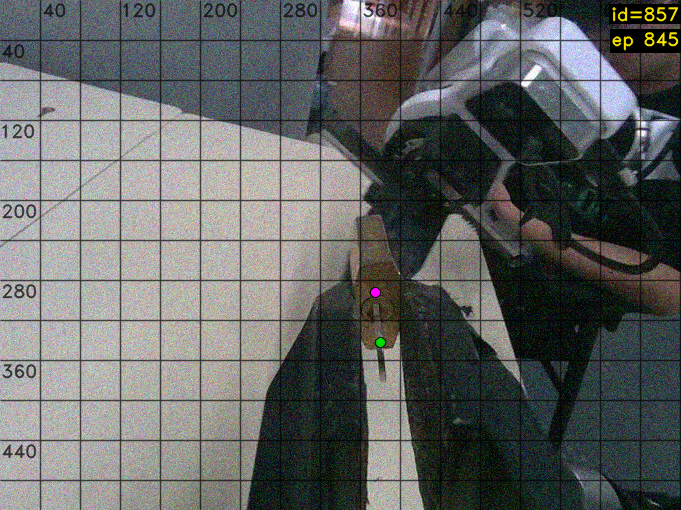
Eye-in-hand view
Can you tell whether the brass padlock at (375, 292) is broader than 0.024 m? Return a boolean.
false
